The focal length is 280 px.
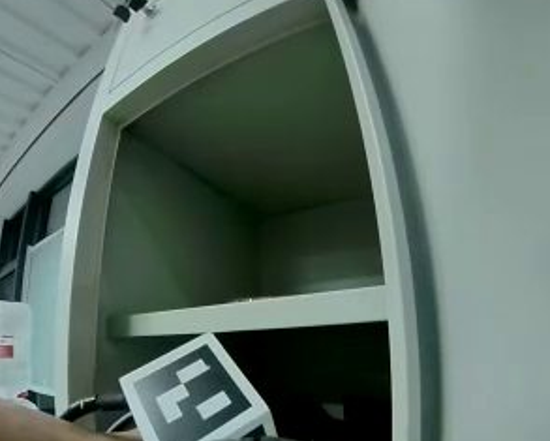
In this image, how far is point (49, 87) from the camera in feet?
5.60

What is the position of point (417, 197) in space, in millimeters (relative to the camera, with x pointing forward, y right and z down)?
(111, 57, -11)

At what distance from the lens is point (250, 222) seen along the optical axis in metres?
0.57

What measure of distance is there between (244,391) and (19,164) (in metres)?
2.86

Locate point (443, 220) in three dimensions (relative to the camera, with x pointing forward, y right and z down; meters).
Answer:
(0.098, 0.061, -0.002)

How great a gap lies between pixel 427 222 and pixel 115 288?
10.20 inches

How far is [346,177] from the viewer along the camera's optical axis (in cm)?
46.4

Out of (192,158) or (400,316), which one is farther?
(192,158)

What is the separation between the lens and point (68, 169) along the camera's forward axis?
206.0cm

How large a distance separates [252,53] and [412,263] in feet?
0.71

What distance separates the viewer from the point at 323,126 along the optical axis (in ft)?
1.13

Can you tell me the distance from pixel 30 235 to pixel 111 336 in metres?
2.81

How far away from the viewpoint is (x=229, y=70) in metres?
0.25

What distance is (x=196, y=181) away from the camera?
41.7 centimetres

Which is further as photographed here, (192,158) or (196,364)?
(192,158)

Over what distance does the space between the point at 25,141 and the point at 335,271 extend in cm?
259.2

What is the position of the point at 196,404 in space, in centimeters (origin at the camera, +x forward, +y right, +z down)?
(12.8, -4.3, 9.8)

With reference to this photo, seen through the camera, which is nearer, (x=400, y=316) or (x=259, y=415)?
(x=400, y=316)

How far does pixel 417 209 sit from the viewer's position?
4.31 inches

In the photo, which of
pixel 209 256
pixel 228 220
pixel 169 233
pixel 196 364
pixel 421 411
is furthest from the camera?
pixel 228 220

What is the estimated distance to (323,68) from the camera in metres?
0.26

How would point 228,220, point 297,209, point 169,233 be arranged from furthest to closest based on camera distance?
1. point 297,209
2. point 228,220
3. point 169,233

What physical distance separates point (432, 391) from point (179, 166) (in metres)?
0.38
